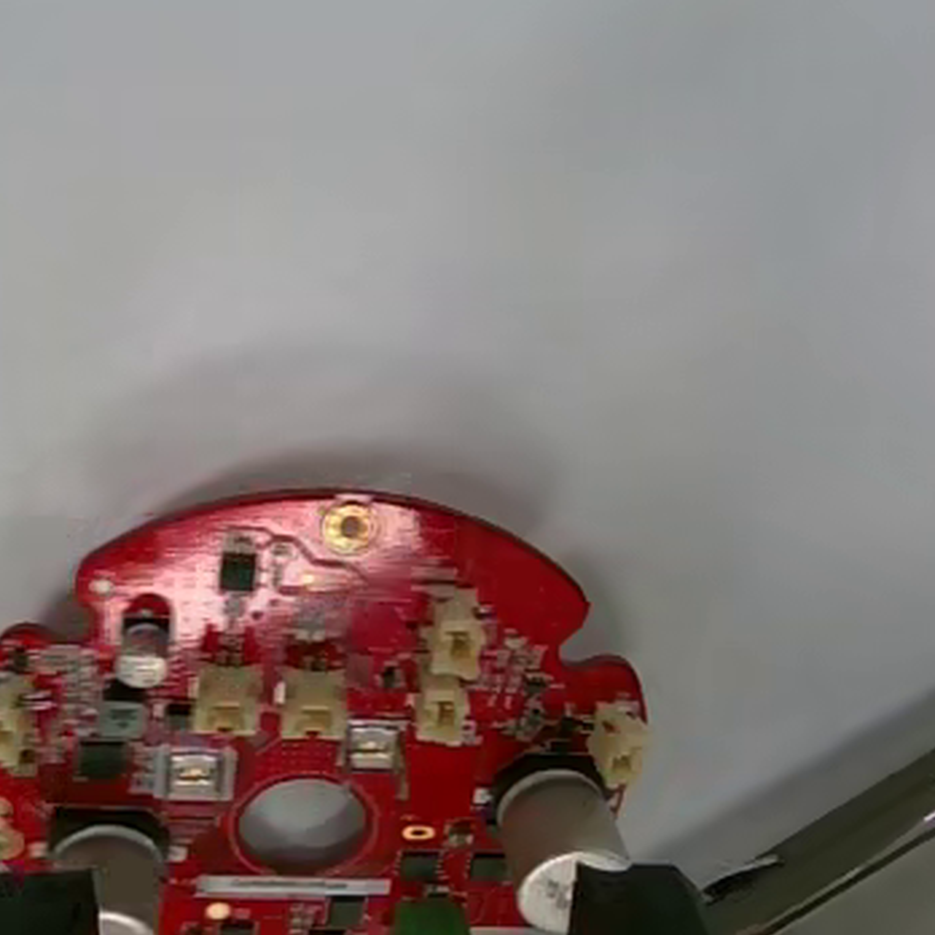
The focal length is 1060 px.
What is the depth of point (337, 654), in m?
0.136
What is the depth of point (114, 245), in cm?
13.3
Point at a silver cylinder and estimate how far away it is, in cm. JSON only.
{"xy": [544, 826], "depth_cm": 13.9}
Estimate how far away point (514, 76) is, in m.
0.133
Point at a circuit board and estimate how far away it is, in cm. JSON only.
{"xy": [396, 673], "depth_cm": 13.7}
